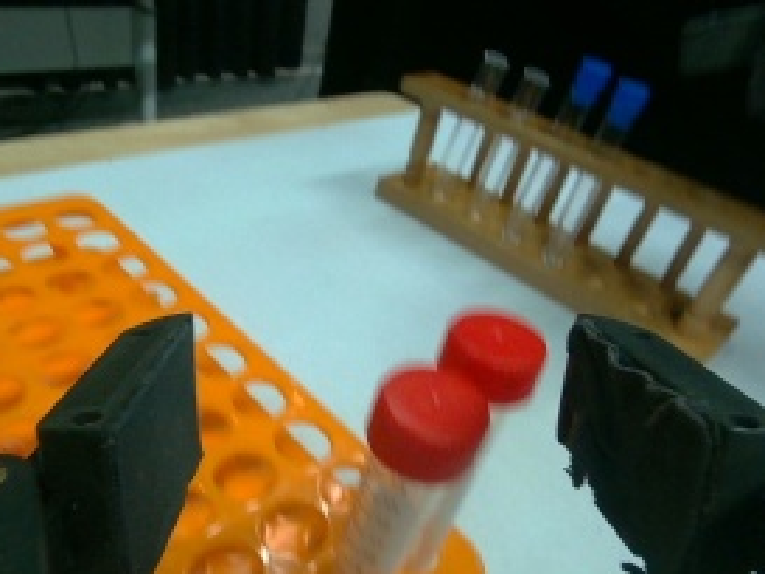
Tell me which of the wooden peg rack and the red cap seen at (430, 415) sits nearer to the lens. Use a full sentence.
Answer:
Measured from the camera, the closer of the wooden peg rack and the red cap seen at (430, 415) is the red cap.
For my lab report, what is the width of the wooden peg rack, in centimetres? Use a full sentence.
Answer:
The wooden peg rack is approximately 8.8 cm in width.
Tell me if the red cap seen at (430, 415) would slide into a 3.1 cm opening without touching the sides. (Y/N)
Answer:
Y.
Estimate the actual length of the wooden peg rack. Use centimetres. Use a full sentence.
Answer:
From one end to the other, the wooden peg rack is roughly 21.4 cm.
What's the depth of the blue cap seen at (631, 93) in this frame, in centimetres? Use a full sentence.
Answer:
The distance from the camera to the blue cap seen at (631, 93) comes out to 32.3 cm.
